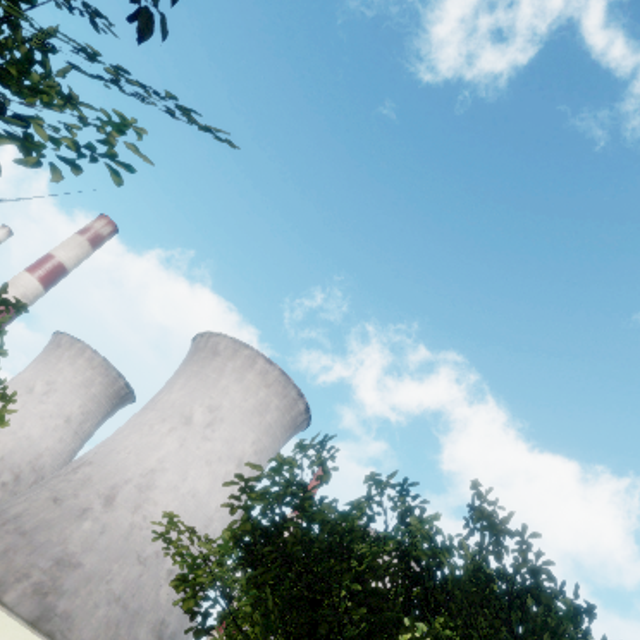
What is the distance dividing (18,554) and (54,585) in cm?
564

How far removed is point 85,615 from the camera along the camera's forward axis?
197ft

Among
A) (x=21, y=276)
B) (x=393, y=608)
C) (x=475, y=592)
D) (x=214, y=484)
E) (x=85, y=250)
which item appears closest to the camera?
(x=475, y=592)

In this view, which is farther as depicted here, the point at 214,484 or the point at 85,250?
the point at 214,484

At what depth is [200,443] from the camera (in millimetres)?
78552

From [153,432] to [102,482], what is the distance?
9.55 meters

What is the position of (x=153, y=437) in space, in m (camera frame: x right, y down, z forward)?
(-22.79, 16.73, 77.89)

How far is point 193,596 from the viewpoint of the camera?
998 cm

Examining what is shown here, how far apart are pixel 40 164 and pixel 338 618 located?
579 centimetres

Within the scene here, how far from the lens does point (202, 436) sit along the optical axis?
79.1 m

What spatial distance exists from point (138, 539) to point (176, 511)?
5.88m

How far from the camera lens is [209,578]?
9.92m

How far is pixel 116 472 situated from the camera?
2884 inches

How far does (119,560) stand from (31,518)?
11.7m

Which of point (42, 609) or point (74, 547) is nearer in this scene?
point (42, 609)

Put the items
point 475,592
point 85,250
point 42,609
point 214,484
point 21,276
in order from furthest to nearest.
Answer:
point 214,484 → point 85,250 → point 21,276 → point 42,609 → point 475,592

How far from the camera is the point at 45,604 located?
59.0 meters

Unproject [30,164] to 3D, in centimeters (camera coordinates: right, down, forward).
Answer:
(-186, -100, 372)

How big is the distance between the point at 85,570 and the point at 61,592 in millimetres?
3243

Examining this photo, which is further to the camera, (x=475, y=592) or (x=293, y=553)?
(x=293, y=553)

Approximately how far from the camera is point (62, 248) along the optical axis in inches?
2636

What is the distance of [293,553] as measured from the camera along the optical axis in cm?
835

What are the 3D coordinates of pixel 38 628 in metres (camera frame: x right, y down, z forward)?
(-28.46, 31.76, 57.20)
